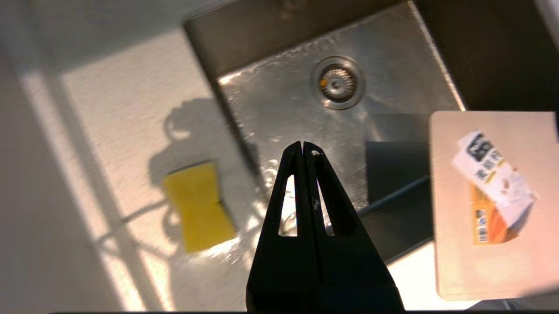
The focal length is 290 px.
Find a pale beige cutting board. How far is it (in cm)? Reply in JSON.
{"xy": [493, 261], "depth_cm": 36.7}
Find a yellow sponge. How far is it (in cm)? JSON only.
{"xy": [198, 205], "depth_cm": 32.2}
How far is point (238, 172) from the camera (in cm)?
34.2
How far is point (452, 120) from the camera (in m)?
0.374
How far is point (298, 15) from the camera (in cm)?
48.4
